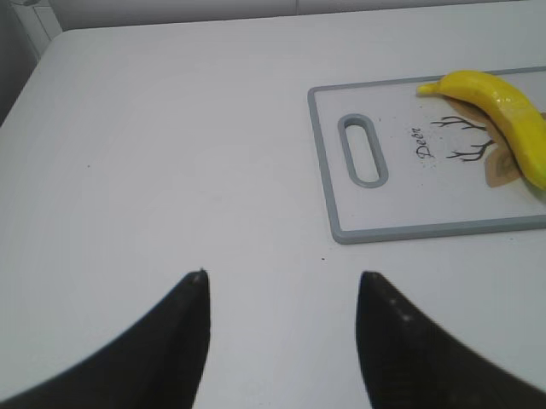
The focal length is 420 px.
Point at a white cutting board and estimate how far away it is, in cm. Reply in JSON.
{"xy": [435, 195], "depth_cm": 41.2}
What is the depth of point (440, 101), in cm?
49.8
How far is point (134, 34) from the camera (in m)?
0.65
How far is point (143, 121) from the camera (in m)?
0.52
